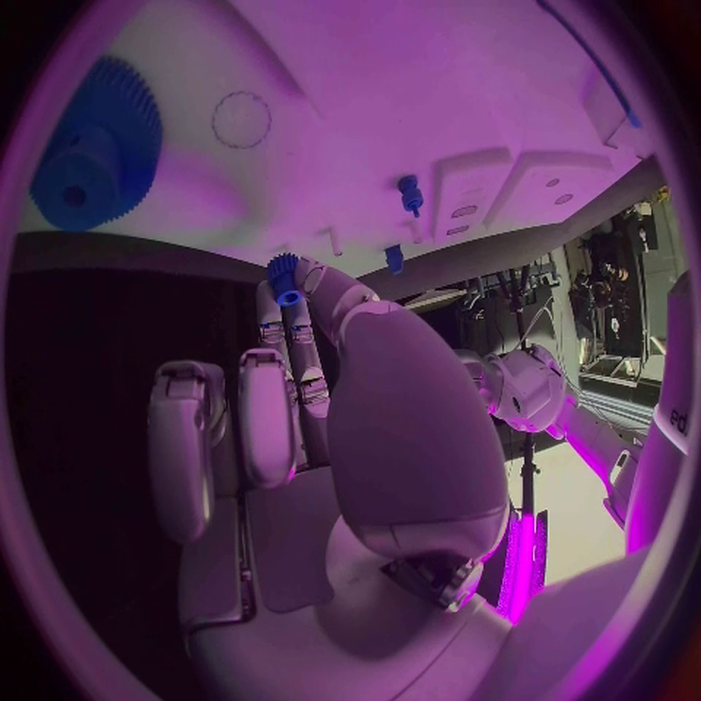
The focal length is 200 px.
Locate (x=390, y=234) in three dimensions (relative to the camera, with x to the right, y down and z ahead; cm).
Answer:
(4.5, -9.1, 17.9)

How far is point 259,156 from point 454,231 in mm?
188

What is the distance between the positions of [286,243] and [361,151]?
8.9 centimetres

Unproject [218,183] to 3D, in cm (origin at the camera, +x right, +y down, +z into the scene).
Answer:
(-6.2, -6.5, 7.1)

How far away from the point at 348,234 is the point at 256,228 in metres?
0.08

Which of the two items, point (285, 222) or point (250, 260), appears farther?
point (250, 260)

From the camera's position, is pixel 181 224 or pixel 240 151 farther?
pixel 181 224

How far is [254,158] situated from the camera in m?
0.07

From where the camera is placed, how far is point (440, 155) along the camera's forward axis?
0.281 ft

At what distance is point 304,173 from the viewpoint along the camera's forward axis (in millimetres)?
86

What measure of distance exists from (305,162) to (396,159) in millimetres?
50

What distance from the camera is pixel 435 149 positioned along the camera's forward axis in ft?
0.27

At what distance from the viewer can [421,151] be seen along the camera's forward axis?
0.08 meters

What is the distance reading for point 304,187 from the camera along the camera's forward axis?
9.7cm

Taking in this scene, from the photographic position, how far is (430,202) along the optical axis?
0.13 m

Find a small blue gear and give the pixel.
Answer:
(282, 270)

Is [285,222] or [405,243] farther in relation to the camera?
[405,243]

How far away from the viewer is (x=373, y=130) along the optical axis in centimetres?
6.8
